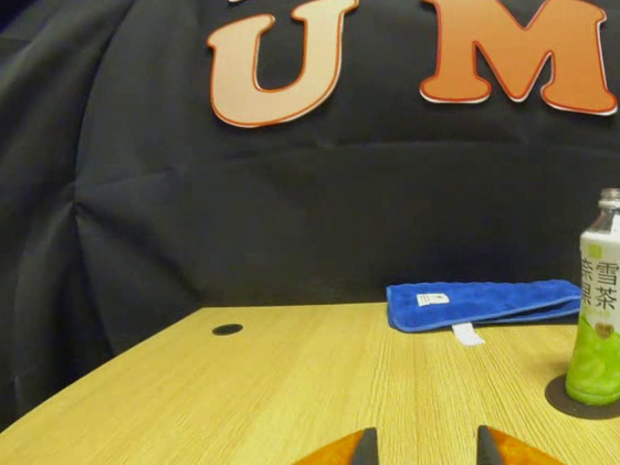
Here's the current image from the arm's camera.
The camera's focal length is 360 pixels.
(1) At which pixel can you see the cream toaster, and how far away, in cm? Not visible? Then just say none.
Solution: none
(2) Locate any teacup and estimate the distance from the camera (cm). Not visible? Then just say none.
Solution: none
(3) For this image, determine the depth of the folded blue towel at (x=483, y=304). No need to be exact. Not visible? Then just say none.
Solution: It's about 51 cm away.
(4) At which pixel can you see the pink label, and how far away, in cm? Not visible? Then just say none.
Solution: none
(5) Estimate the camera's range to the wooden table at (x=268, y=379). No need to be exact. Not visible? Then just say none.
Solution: Close to 42 cm.
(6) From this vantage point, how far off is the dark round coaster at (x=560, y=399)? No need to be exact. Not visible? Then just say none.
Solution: 24 cm from the camera.
